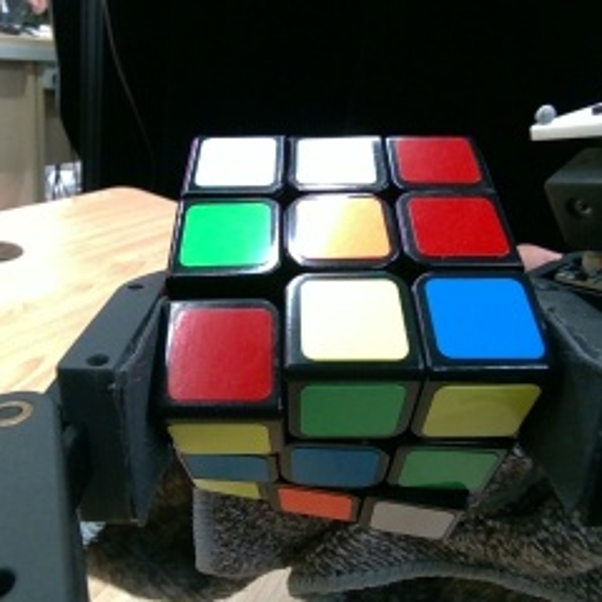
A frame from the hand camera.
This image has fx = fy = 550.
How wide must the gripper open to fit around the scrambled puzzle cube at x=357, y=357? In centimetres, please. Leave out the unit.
6.1
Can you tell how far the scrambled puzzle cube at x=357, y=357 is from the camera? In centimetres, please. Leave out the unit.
8.2
